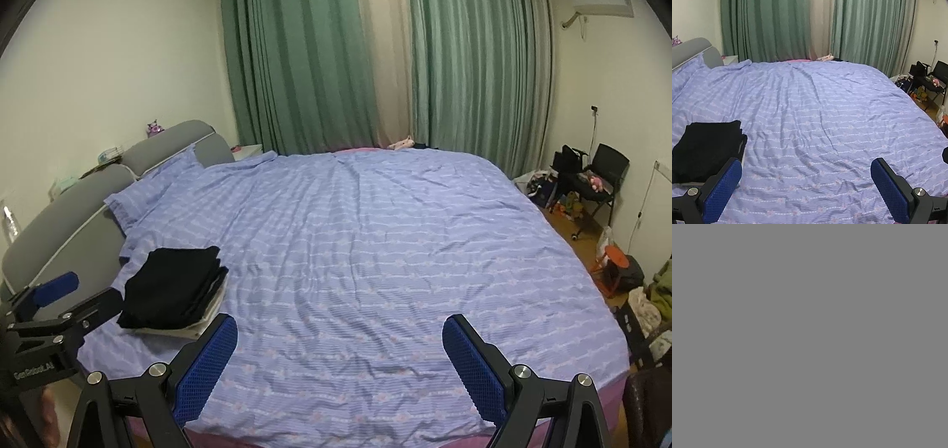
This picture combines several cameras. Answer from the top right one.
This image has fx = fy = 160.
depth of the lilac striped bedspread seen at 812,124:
79.4 cm
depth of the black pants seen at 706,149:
48.2 cm
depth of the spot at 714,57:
142.6 cm
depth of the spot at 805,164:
60.5 cm
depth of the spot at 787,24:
208.3 cm
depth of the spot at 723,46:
212.2 cm
